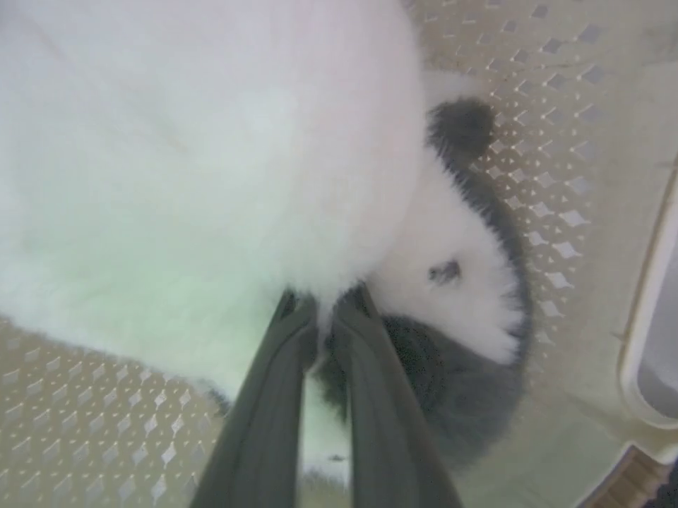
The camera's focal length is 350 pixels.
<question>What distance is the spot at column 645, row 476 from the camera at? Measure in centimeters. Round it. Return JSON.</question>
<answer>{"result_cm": 11}</answer>
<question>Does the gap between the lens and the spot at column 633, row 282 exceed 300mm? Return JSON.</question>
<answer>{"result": false}</answer>
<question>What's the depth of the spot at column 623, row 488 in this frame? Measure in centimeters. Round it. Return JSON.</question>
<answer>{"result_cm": 11}</answer>
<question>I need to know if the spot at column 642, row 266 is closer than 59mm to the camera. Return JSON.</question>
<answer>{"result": false}</answer>
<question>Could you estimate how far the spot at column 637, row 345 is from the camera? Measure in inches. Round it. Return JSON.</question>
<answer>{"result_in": 5}</answer>
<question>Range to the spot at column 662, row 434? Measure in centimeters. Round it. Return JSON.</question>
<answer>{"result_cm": 11}</answer>
